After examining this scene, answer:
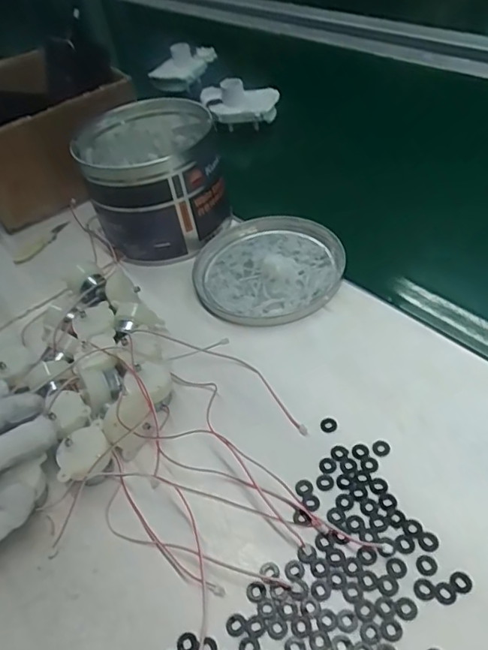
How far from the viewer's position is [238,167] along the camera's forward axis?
2.310ft

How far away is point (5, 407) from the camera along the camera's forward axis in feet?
1.102

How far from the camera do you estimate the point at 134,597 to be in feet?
0.938

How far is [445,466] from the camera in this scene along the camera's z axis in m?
0.311

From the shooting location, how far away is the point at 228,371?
1.260 ft

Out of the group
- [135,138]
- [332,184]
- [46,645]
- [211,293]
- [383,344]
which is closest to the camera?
[46,645]

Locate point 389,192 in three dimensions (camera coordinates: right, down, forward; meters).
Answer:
(0.255, -0.233, 0.913)

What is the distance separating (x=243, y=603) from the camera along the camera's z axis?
0.903 feet

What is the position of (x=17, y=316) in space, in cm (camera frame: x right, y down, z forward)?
(-20.1, -0.8, 46.2)

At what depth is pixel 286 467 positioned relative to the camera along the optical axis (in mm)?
321

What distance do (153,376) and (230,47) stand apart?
620 millimetres

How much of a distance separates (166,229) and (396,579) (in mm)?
318

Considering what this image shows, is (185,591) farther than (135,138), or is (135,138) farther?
(135,138)

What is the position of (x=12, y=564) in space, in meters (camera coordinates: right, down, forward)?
(-0.137, 0.141, 0.308)

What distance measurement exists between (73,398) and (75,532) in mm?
90

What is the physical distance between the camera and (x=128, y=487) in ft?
1.085

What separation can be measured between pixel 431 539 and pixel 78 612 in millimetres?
197

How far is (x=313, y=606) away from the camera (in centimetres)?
26.9

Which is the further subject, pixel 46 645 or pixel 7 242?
pixel 7 242

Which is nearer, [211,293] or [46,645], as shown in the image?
[46,645]

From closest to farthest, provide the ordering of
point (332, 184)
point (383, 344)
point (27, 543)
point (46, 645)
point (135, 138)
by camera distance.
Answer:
point (46, 645)
point (27, 543)
point (383, 344)
point (135, 138)
point (332, 184)

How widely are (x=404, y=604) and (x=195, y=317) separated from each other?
250mm

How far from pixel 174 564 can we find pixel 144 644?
40 millimetres
